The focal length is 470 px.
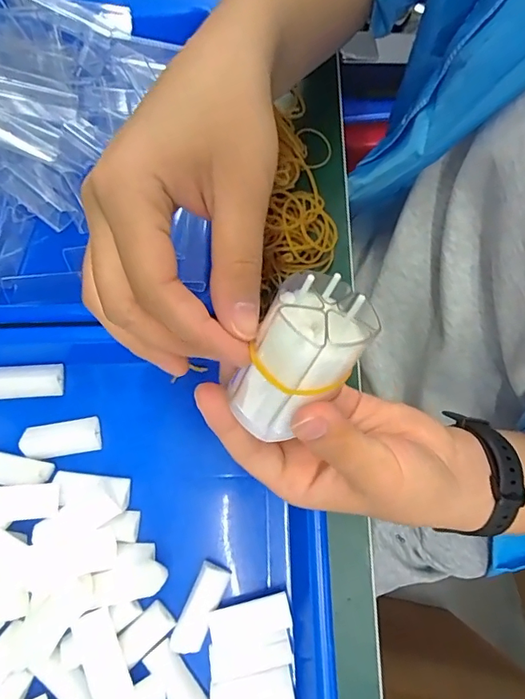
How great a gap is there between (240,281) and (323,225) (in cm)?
18.8

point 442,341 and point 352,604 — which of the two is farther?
point 442,341

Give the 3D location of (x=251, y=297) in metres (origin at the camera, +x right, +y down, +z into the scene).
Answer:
(-0.004, -0.019, 0.178)

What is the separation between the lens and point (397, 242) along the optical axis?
0.360 m

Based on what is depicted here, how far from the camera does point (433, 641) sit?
64.8 centimetres

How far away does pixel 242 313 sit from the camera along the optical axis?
0.576ft

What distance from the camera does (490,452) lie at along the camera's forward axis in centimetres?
25.2

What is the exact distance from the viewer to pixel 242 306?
6.92 inches

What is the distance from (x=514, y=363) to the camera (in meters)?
0.284

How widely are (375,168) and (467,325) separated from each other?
0.443 feet

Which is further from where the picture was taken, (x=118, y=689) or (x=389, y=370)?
(x=389, y=370)

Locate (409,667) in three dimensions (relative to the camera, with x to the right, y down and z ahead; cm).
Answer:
(17.9, 38.8, 57.6)

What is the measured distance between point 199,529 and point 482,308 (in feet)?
0.785

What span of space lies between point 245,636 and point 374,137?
2.076 ft

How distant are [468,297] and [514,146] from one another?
0.109 meters

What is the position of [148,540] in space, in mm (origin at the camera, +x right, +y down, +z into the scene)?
(-69, 115, 284)

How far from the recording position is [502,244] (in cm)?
26.1

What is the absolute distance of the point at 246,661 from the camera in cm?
26.1

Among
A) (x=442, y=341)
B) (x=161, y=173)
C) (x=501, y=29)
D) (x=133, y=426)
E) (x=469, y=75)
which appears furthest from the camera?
(x=442, y=341)

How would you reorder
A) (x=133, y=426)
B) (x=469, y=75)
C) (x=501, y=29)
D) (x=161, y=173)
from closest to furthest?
(x=161, y=173) < (x=501, y=29) < (x=469, y=75) < (x=133, y=426)

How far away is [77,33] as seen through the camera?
1.082 ft

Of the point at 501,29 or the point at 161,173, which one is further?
the point at 501,29

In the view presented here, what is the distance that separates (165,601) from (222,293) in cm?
20.0
